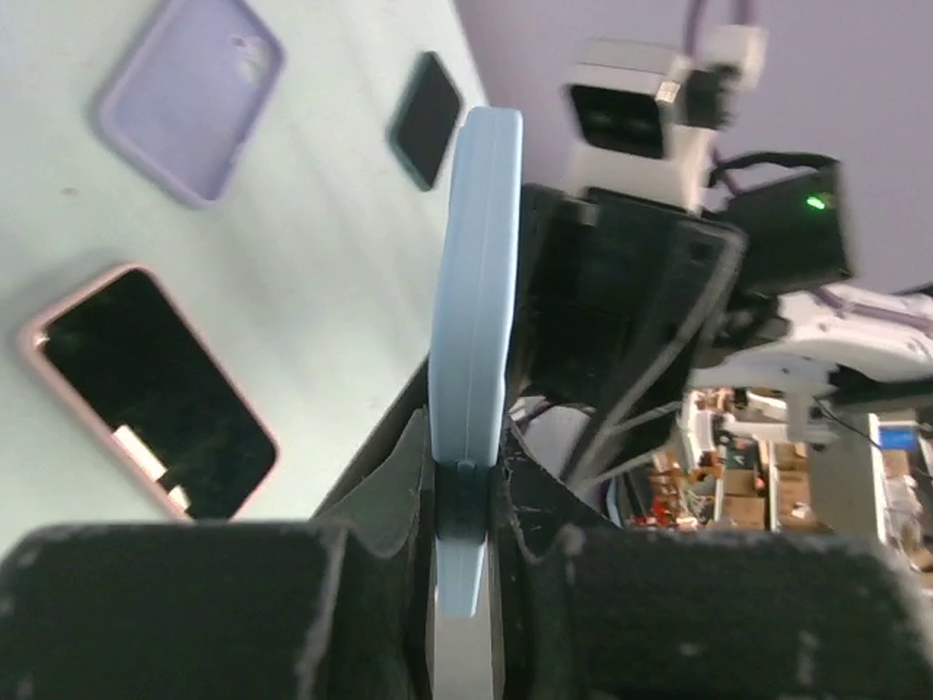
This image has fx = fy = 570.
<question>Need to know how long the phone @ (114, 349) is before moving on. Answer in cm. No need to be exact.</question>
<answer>roughly 15 centimetres</answer>
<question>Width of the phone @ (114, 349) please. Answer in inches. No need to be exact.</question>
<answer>roughly 3 inches</answer>
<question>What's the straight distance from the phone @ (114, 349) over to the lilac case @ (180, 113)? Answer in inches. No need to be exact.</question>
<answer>roughly 6 inches</answer>
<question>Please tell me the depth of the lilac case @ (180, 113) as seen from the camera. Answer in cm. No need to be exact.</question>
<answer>roughly 33 centimetres</answer>
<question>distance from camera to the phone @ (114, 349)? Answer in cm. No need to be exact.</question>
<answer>roughly 28 centimetres</answer>
